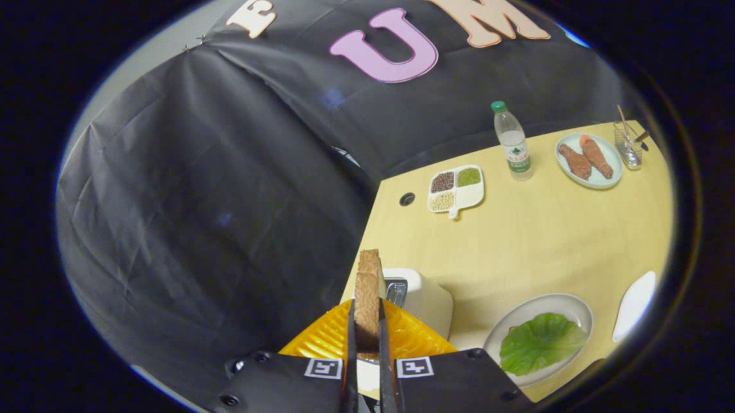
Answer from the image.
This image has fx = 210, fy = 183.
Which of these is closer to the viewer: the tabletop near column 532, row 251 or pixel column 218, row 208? the tabletop near column 532, row 251
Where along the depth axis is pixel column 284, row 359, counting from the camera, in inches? ~2.2 in
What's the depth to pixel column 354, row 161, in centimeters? ~93.1 cm
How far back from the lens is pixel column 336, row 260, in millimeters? ~860 mm
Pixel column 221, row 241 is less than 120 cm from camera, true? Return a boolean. true
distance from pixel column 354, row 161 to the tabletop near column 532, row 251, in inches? ~31.4 in
